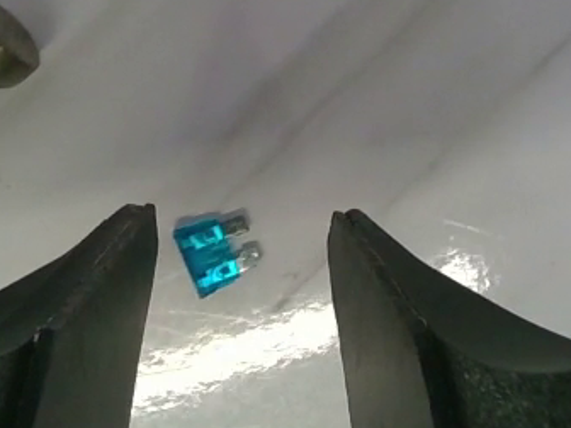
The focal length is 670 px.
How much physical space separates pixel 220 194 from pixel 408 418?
0.097m

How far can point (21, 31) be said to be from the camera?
0.149m

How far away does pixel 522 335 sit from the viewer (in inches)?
3.21

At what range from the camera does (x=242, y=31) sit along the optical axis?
0.158 m

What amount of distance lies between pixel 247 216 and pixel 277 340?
3.6 centimetres

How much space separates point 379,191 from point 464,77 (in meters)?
0.036

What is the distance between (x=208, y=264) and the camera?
17.4cm

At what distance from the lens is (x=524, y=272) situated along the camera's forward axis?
0.184 m

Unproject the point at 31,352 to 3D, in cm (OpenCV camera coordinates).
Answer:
(-2.7, 1.5, 7.1)

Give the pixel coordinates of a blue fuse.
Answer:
[213, 255]

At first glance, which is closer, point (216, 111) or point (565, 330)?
point (216, 111)

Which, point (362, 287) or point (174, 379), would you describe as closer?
point (362, 287)

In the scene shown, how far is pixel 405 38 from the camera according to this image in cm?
16.1

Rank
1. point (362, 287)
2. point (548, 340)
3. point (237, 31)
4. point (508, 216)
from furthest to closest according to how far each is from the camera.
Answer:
point (508, 216) > point (237, 31) > point (362, 287) > point (548, 340)

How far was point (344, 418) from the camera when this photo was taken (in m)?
0.194

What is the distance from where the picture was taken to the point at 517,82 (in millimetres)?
167

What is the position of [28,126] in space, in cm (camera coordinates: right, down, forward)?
(-6.4, -2.2, 16.2)
